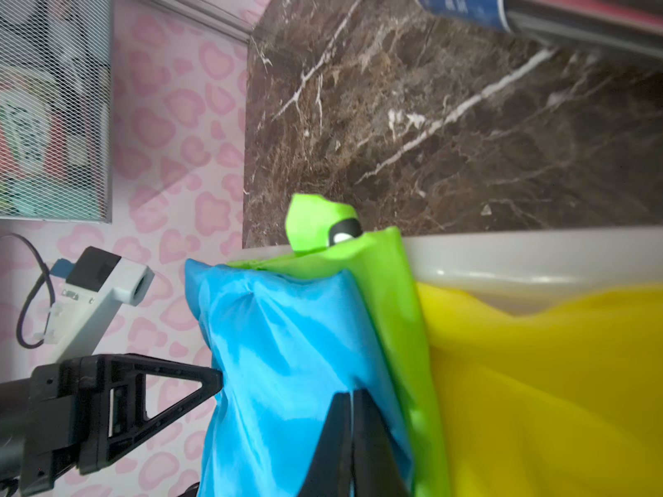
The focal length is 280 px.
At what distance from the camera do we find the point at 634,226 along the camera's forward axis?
0.115 meters

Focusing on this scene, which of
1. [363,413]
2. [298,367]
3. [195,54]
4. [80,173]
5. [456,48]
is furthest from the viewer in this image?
[195,54]

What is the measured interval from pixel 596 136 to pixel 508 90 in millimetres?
56

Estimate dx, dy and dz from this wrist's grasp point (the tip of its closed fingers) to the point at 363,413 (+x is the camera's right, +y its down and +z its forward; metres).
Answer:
(0.003, -0.007, -0.016)

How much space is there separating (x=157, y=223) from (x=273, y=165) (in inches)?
11.49

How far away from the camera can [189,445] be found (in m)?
0.643

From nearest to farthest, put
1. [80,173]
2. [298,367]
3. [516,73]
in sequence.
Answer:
[298,367], [516,73], [80,173]

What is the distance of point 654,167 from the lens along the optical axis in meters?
0.111

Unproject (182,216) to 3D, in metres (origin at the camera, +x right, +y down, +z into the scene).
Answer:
(-0.314, -0.063, 0.612)

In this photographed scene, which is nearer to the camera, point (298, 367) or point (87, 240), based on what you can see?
point (298, 367)

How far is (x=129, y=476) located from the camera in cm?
58.8

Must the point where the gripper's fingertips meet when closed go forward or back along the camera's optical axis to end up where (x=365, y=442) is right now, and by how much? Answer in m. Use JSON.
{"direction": "back", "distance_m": 0.025}

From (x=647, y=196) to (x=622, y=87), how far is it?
0.158 ft

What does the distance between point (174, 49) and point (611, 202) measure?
73.2cm

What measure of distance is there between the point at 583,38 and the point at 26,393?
0.358 m

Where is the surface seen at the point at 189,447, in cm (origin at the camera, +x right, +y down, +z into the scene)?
(-31.8, 41.7, 64.3)

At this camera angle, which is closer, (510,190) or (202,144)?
(510,190)

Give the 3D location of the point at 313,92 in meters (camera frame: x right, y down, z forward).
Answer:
(-0.022, -0.187, 0.361)

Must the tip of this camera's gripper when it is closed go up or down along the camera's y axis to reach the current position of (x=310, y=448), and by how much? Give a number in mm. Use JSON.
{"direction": "down", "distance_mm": 27}

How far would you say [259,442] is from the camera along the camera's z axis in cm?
14.7

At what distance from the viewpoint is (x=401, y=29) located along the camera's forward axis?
0.234m

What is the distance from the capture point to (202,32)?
604 mm

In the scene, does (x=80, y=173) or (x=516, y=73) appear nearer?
(x=516, y=73)

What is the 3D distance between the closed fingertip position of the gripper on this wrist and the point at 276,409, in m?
0.057

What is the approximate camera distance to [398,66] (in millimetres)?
237

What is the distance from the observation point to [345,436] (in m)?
0.073

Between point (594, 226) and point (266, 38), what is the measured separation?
57.1cm
